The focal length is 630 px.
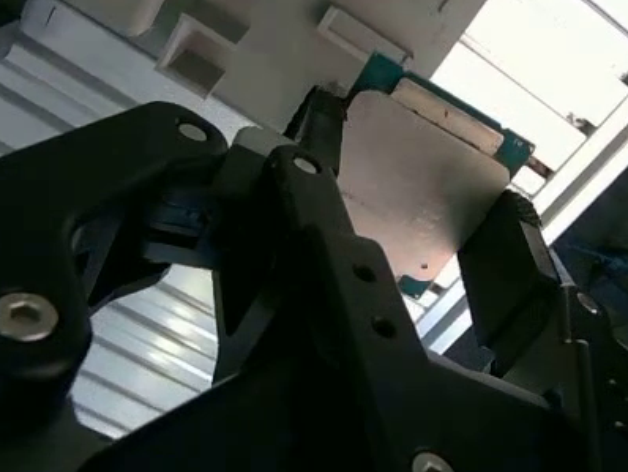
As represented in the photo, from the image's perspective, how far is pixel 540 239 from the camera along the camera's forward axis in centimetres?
13.7

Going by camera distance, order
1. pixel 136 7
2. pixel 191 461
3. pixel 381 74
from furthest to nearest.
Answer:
pixel 136 7 > pixel 381 74 > pixel 191 461

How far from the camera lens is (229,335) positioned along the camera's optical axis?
0.105m

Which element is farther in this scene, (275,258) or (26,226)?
(275,258)

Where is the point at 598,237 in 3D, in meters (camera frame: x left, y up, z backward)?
(-0.627, -0.004, -1.325)

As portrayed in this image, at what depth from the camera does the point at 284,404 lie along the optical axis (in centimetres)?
7.6

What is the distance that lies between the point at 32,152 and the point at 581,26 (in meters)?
0.352

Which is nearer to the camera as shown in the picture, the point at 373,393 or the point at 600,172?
the point at 373,393

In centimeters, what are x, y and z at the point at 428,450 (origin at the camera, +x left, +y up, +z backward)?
(-1.2, -2.2, -6.6)

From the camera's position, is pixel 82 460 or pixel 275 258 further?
pixel 275 258

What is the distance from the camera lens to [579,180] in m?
0.407

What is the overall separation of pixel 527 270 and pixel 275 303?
6.1cm

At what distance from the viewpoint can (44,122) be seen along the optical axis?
0.426 m

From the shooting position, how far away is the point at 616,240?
1322mm

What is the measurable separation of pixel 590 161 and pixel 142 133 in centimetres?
36.5

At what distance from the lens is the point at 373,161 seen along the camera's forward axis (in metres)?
0.146

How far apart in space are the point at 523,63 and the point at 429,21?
2.61 inches

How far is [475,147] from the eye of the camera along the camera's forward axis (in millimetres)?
143

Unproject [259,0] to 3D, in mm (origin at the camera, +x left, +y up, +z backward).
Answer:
(32, 137, -362)

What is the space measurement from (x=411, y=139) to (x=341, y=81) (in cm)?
25.1

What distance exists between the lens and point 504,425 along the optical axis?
83 millimetres

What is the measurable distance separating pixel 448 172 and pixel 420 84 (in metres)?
0.022

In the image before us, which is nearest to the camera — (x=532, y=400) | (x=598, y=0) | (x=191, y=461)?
(x=191, y=461)
